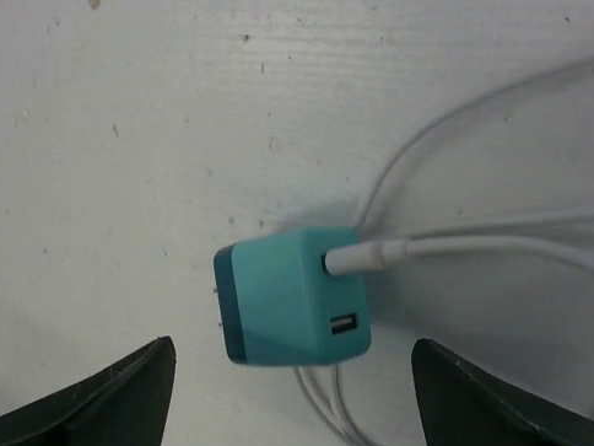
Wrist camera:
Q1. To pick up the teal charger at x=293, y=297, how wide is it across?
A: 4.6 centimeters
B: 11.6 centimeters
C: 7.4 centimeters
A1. A

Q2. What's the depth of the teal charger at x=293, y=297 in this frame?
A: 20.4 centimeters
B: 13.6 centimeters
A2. B

